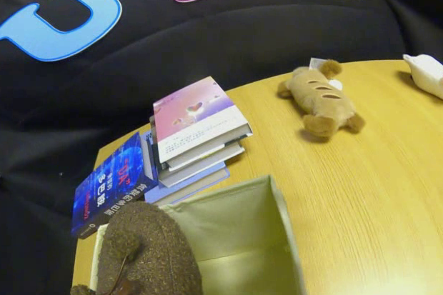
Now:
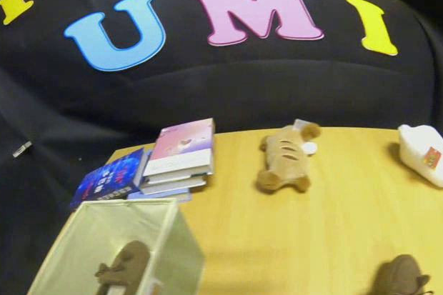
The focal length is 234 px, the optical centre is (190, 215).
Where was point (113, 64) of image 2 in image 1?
[64, 50]
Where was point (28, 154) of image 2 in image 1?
[0, 189]
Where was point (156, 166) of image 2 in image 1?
[171, 146]
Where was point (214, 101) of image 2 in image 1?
[200, 60]
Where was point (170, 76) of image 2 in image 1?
[137, 45]
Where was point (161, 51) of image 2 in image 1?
[121, 20]
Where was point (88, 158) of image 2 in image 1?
[71, 169]
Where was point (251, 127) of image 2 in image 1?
[252, 79]
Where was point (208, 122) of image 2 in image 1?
[210, 81]
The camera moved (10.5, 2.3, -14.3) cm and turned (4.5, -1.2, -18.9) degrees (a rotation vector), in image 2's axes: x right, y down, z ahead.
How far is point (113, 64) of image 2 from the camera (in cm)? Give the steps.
Same point in image 1: (64, 50)
Lens distortion: too large to triangulate
Depth ≈ 60.2 cm
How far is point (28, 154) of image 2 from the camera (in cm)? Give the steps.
Same point in image 1: (0, 189)
Lens distortion: too large to triangulate
Depth ≈ 87.9 cm
